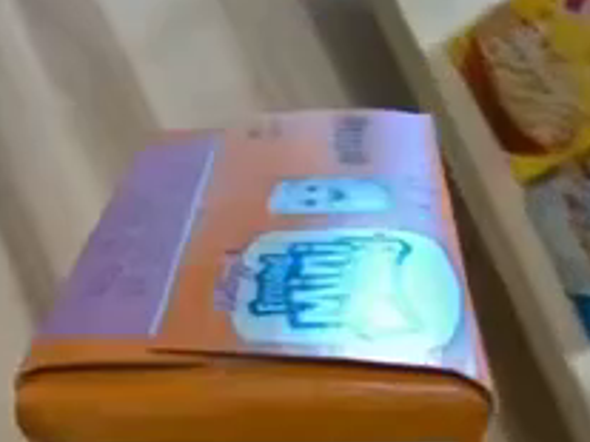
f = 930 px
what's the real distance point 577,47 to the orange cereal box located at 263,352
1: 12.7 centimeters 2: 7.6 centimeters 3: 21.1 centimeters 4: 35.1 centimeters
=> 4
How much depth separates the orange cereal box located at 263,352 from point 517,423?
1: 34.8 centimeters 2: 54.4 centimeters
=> 1
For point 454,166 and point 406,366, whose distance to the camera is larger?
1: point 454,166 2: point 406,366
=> 1
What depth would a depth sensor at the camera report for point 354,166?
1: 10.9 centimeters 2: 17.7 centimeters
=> 1
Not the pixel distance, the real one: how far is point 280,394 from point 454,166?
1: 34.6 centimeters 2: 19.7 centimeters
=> 1
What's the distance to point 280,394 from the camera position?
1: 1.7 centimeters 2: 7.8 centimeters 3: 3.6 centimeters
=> 2
